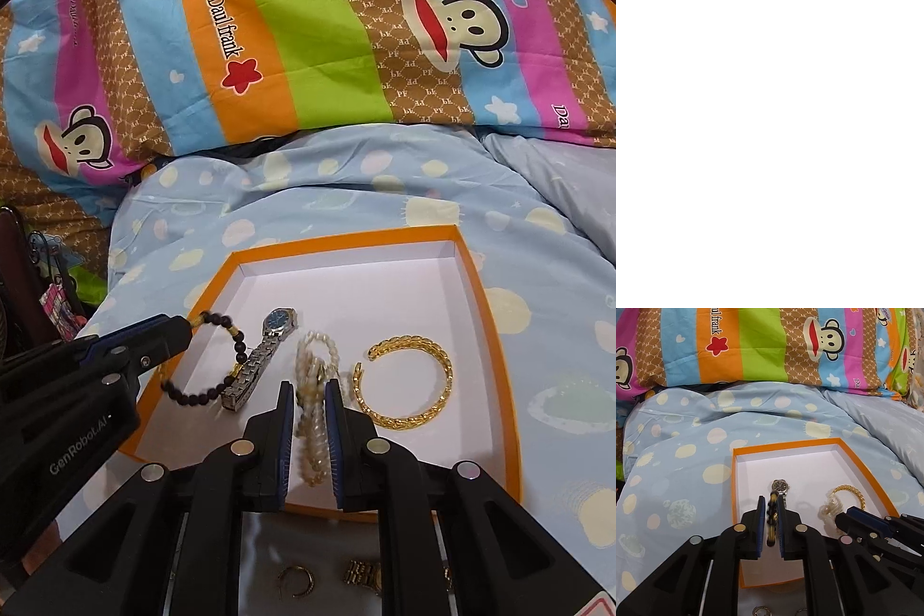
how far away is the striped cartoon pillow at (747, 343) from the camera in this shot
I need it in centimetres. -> Roughly 34.2cm.
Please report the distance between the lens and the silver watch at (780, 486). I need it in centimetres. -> Roughly 20.9cm.
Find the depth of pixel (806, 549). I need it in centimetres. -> Roughly 6.3cm.
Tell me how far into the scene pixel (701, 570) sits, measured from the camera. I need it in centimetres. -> Roughly 5.3cm.
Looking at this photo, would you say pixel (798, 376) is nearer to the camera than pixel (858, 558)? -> No.
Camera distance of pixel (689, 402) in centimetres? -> Roughly 38.6cm.
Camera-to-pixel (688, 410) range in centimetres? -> Roughly 39.1cm.
